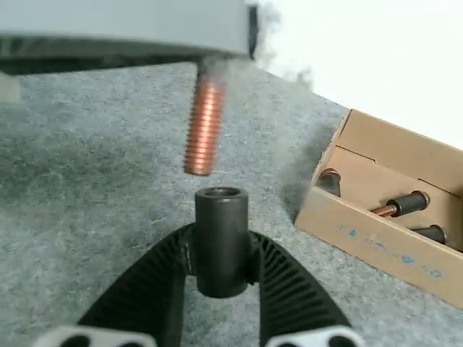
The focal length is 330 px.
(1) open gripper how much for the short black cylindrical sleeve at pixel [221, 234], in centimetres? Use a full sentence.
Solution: In reality, the short black cylindrical sleeve at pixel [221, 234] is 2.2 cm wide.
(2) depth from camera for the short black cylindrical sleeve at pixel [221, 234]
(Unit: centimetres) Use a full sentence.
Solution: The camera sees the short black cylindrical sleeve at pixel [221, 234] at a depth of 11.2 cm.
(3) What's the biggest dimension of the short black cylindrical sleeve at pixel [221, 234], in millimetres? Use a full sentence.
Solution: The physical length of the short black cylindrical sleeve at pixel [221, 234] comes to roughly 40 mm.
